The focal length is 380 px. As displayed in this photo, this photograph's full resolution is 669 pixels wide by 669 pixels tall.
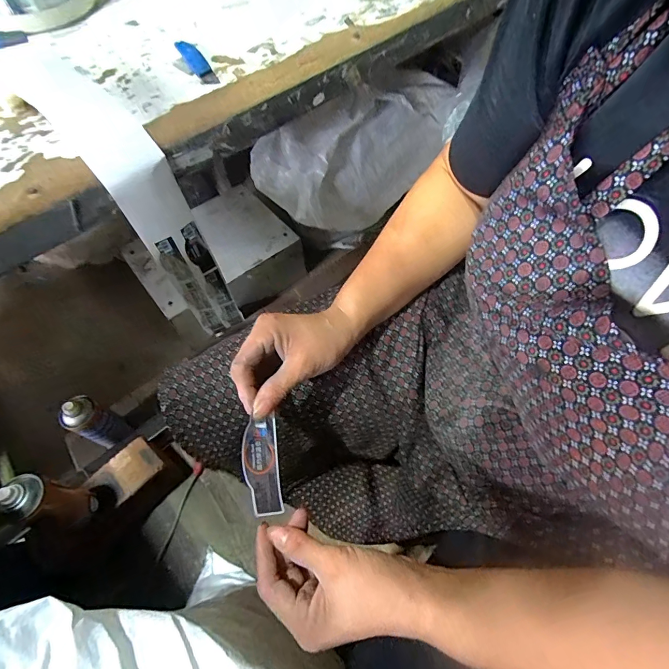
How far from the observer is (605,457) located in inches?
8.79

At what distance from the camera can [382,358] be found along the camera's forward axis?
39.5cm

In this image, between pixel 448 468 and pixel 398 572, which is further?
pixel 448 468

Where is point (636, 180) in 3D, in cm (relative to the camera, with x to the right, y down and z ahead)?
(14.9, -7.6, 19.0)

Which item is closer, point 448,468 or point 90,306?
point 448,468

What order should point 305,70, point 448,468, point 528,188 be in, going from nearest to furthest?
point 528,188, point 448,468, point 305,70

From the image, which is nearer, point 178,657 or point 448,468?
point 178,657

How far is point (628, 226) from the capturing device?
0.206 m

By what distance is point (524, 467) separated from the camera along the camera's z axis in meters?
0.318

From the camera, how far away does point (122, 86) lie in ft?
1.520

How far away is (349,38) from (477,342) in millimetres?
433

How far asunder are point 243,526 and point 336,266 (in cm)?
60.9

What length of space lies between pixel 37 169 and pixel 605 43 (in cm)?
47.9

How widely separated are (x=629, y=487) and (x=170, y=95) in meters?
0.560

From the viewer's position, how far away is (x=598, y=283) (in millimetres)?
219

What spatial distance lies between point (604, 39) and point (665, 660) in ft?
1.166

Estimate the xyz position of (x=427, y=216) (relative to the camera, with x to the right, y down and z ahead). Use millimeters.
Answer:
(92, -116, 379)

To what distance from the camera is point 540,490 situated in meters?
0.310

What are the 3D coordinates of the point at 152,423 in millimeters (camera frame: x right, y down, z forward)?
(-364, 179, 769)

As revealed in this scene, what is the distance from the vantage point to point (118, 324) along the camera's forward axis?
108.0 centimetres

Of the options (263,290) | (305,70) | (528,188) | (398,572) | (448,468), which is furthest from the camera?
(263,290)

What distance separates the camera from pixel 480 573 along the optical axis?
277 millimetres

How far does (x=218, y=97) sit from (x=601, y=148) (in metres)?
0.409
